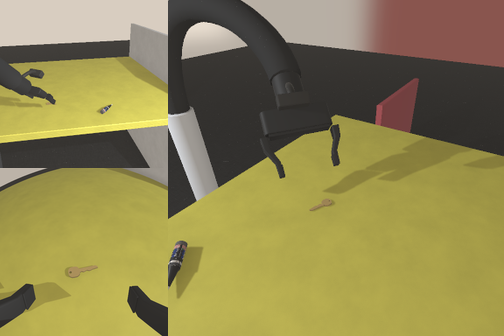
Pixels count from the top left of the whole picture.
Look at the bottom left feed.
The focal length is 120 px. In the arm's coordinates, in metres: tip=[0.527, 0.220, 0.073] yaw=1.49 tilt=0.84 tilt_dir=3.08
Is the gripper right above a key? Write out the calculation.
Key: pixel (78, 271)
Going straight down, the gripper lands at: (83, 304)
Error right in the picture ≈ -0.009 m
Error up in the picture ≈ 0.052 m
Picture right, in the arm's axes = (cos(yaw), sin(yaw)) = (cos(1.49), sin(1.49)) = (0.081, 0.997)
Picture up, in the arm's axes = (-sin(yaw), cos(yaw)) = (-0.997, 0.081)
Move = error right × picture right + error up × picture up = -0.009 × (0.081, 0.997) + 0.052 × (-0.997, 0.081) = (-0.053, -0.005) m
New position = tip + move = (0.527, 0.220) + (-0.053, -0.005) = (0.474, 0.215) m
Length of the move = √((-0.053)² + (-0.005)²) = 0.053 m
Lined up (within 0.02 m)? 0.053 ≥ 0.02, so no
